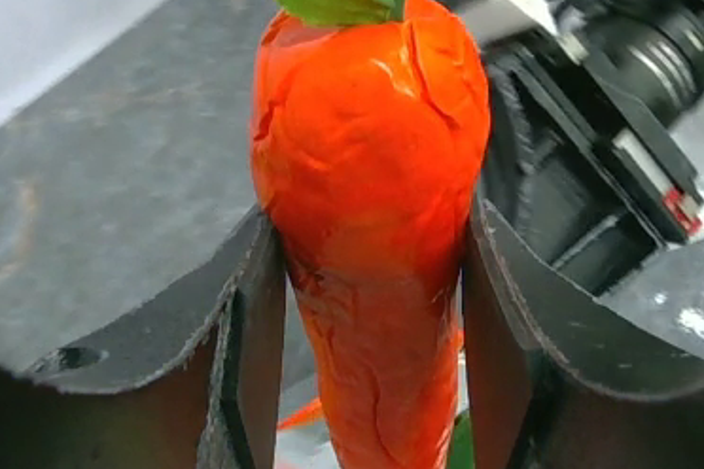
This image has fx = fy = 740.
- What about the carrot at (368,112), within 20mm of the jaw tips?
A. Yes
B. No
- B
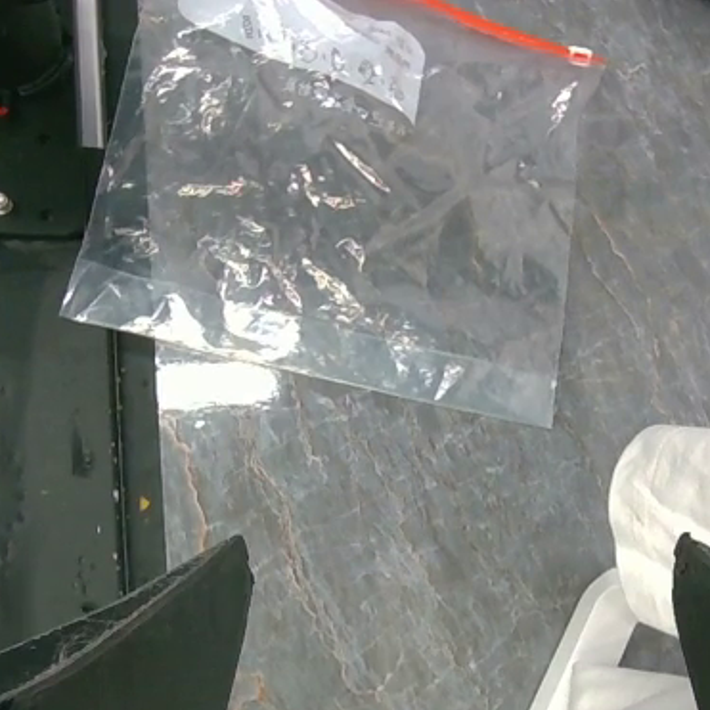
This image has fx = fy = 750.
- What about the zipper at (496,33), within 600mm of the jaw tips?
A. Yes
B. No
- A
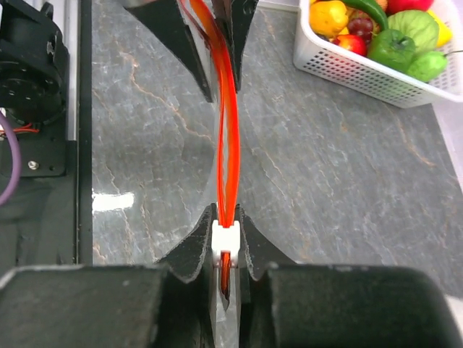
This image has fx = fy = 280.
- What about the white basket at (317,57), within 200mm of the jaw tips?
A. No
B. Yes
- A
